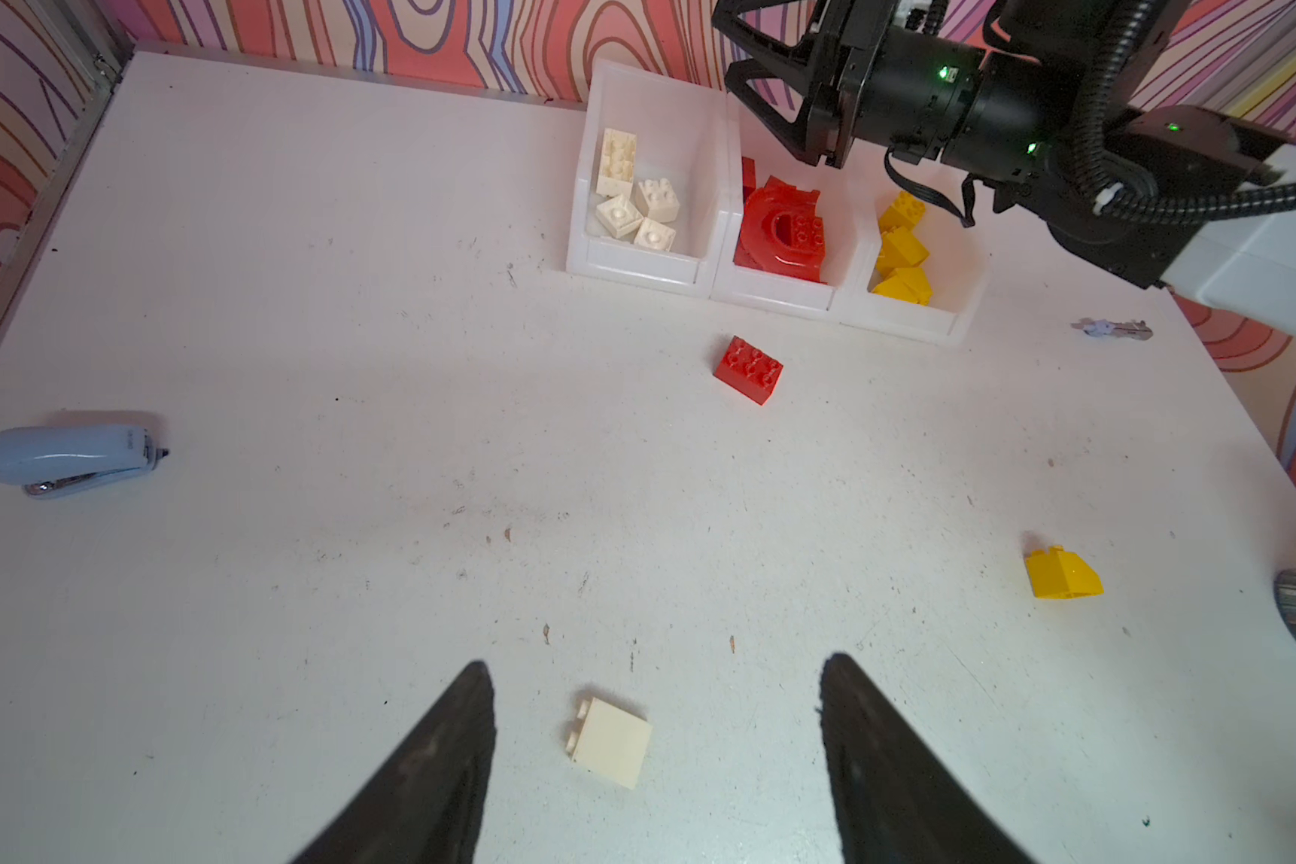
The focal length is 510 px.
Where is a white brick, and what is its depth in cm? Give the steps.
Location: (612, 743)
Endpoints: (569, 728), (645, 753)
Size in pixels = √((645 - 569)² + (753 - 728)²) = 80 px
True size ≈ 4.5 cm
Distance from the camera = focal length × true size / size in pixels = 510 × 4.5 / 80 = 28.7 cm
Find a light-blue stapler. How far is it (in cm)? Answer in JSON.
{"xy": [70, 457], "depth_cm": 26.7}
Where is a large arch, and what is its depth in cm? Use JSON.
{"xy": [769, 235], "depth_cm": 44.7}
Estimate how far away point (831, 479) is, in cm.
40.5
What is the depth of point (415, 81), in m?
0.504
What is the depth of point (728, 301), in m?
0.429
